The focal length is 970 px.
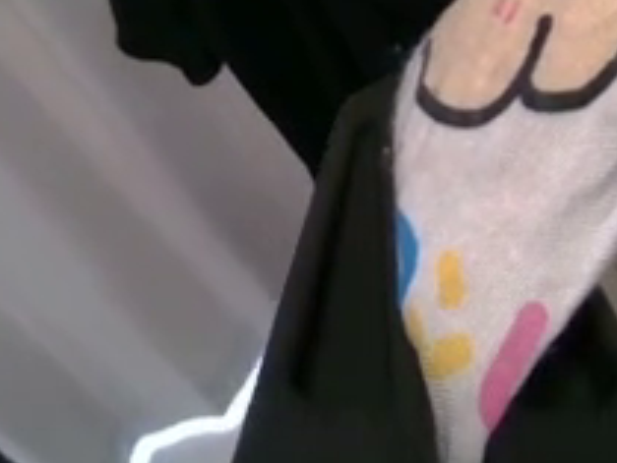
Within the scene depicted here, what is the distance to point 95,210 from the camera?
1317 millimetres

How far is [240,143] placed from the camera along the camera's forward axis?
4.482 feet

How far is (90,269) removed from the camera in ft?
4.468

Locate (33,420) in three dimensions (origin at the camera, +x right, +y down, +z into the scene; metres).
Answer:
(-0.397, 0.271, 1.450)

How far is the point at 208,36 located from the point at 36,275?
710 mm

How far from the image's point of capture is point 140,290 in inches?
55.93

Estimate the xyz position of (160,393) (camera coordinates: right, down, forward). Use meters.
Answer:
(-0.226, 0.247, 1.538)

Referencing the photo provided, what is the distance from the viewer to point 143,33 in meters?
0.740

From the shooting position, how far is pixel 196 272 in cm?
145.2

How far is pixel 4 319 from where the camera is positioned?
1.344 meters

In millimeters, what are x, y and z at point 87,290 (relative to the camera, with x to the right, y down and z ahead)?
(-308, 79, 1378)

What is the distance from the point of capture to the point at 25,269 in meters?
1.314

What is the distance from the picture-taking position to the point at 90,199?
4.267 feet
